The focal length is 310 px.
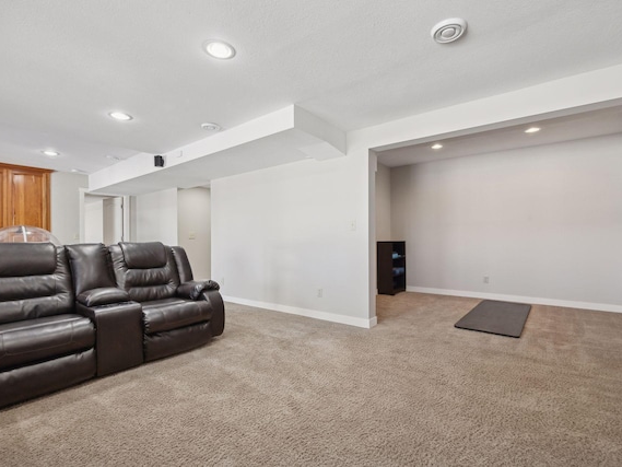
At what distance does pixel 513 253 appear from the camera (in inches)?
198

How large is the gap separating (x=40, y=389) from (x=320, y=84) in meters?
3.06

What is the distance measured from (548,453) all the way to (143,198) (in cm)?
745

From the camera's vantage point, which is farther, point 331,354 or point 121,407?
point 331,354

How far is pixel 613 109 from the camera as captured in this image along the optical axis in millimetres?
2736

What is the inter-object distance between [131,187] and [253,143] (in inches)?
148

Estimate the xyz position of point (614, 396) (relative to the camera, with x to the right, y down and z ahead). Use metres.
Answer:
(2.02, 1.08, 2.03)

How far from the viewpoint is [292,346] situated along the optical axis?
3067mm

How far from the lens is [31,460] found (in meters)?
1.50

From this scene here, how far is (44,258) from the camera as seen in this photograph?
2698 millimetres

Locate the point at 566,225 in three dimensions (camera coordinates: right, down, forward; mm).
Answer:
(3853, -117, 4593)

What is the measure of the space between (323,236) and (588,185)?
3.94 meters

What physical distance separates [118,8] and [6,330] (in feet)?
7.17

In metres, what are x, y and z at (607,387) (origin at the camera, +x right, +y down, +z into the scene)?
(2.09, 1.09, 2.15)

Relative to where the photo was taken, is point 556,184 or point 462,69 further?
point 556,184

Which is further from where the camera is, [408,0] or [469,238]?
[469,238]

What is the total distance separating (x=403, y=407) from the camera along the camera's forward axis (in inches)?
76.6

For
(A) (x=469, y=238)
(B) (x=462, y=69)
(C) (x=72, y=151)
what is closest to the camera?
(B) (x=462, y=69)

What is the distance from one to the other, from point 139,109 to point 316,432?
3.22 metres

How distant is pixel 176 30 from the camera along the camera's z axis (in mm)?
1877

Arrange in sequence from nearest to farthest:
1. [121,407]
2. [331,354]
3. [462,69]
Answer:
[121,407] → [462,69] → [331,354]

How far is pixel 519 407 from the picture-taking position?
193cm

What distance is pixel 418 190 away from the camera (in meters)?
5.98
